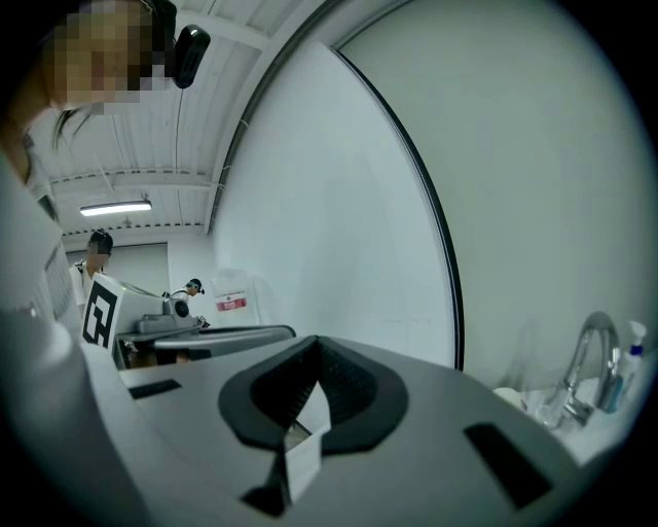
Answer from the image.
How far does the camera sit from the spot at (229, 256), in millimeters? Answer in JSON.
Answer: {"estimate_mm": 1630}
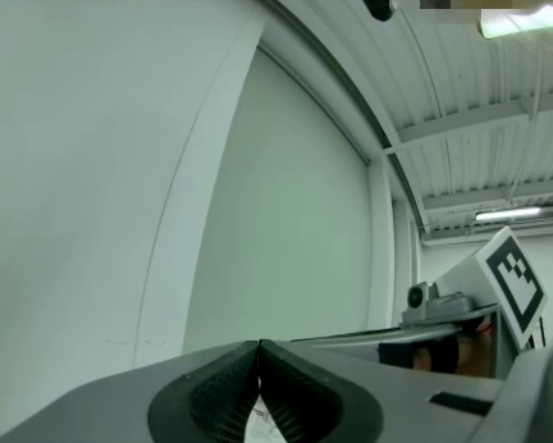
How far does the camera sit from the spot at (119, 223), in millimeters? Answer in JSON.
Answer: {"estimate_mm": 284}
